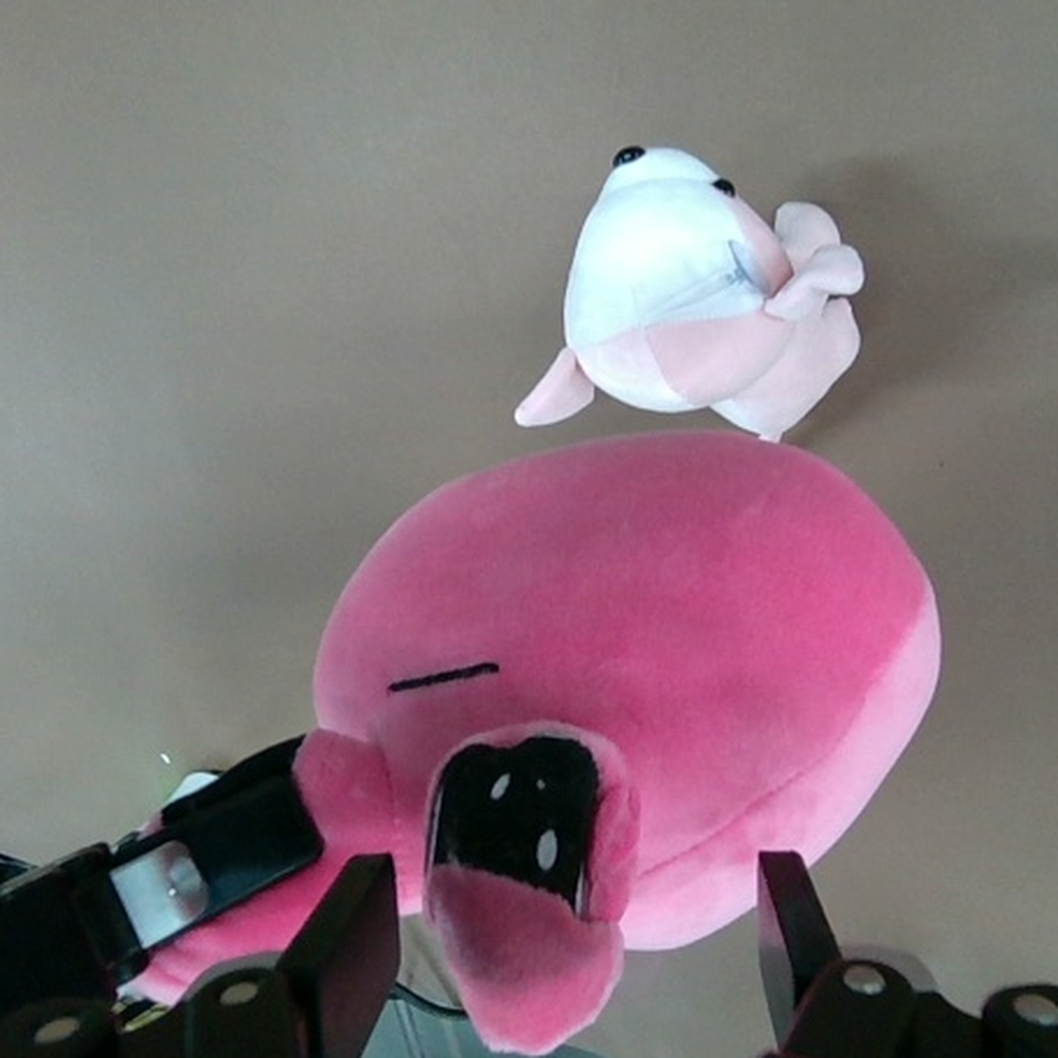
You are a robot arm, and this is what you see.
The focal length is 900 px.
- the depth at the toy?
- ~18.8 centimeters
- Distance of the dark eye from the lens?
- ~16.2 centimeters
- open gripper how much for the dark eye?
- ~3.1 centimeters
